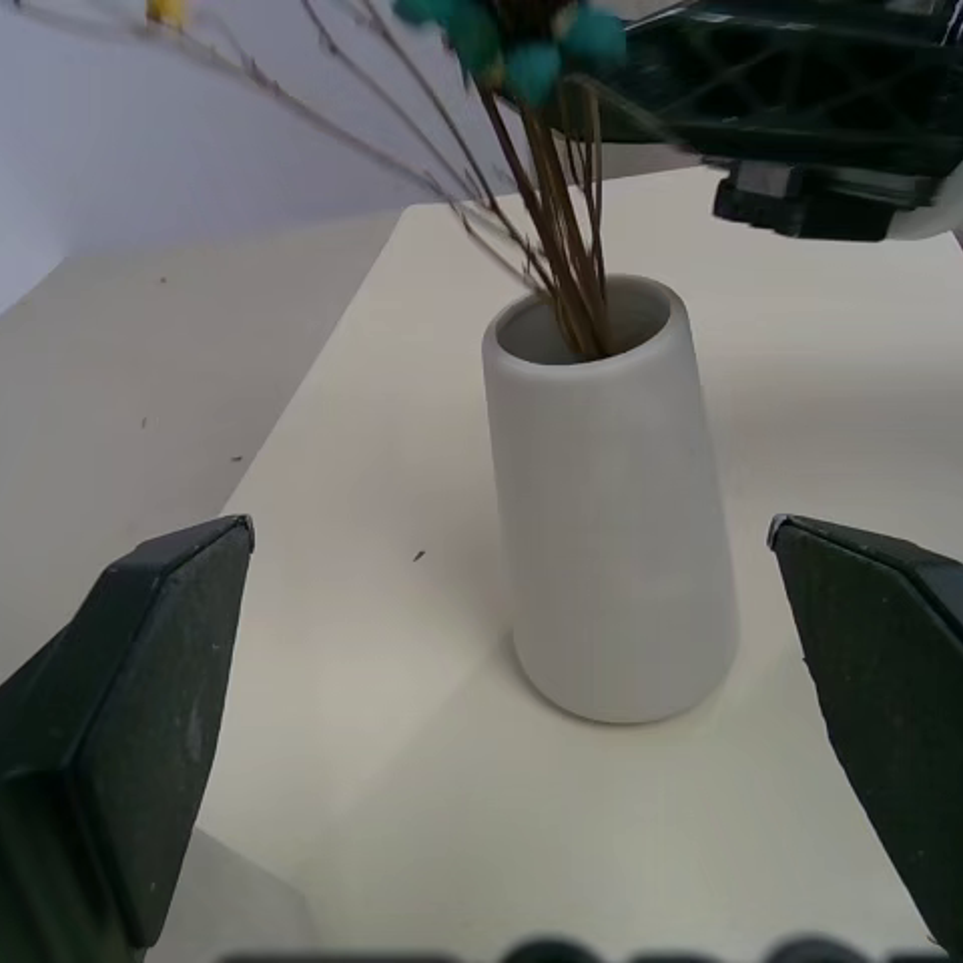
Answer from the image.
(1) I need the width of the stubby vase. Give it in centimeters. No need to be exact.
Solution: The stubby vase: about 7cm.
